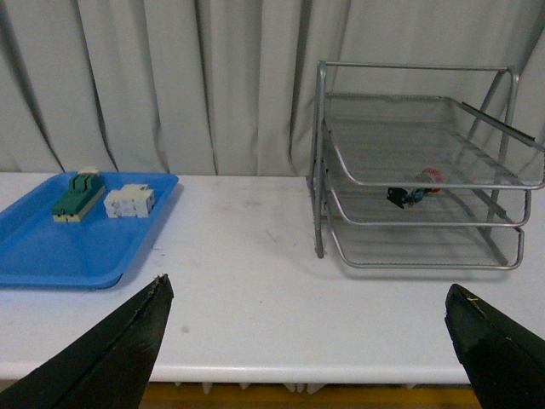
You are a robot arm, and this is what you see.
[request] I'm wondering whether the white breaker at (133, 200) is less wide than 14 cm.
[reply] yes
